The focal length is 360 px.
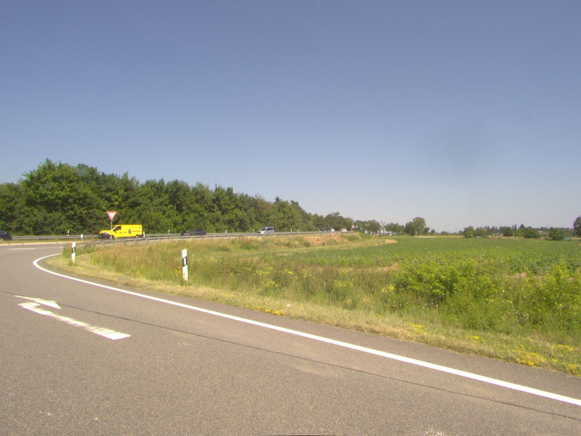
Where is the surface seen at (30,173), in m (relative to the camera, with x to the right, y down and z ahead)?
(-33.77, -5.57, 47.71)

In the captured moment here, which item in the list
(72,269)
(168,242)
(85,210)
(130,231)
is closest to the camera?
(72,269)

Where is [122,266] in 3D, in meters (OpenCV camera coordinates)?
(-7.31, 2.03, 15.72)

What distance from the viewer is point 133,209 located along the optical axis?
5645 centimetres

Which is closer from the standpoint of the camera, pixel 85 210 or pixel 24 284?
pixel 24 284

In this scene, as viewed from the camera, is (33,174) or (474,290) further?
(33,174)

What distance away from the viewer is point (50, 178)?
47858 mm

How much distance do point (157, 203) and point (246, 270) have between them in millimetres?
53302

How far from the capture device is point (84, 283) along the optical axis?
10.5 m

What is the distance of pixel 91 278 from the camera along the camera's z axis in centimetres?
1165

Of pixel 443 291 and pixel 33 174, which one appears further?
pixel 33 174

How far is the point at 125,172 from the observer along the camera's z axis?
60441 millimetres

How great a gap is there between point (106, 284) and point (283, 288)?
505 cm

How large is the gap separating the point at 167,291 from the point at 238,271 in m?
3.69

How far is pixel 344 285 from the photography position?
8.83 metres

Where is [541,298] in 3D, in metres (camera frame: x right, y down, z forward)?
(5.23, 1.61, 7.22)

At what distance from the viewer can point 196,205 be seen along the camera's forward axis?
66801 millimetres

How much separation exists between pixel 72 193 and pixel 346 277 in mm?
50104

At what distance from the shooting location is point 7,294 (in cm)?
846

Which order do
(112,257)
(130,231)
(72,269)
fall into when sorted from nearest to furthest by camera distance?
(72,269) < (112,257) < (130,231)

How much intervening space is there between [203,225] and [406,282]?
60.7 meters

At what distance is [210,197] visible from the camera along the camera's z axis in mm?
72825

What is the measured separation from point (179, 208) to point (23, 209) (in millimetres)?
27188
